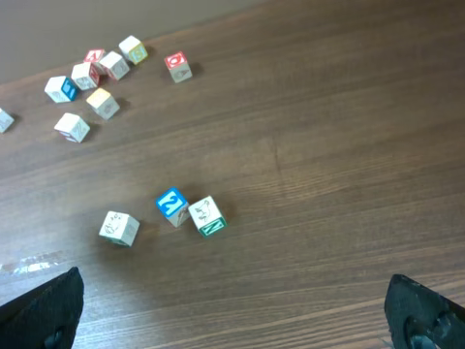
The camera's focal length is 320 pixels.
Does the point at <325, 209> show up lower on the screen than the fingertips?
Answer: no
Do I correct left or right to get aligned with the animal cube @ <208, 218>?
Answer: left
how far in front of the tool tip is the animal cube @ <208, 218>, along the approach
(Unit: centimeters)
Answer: ~21.9 centimeters
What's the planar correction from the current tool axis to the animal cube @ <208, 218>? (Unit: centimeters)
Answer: 2.9 centimeters left and 11.5 centimeters down
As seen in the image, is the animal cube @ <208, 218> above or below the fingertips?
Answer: above
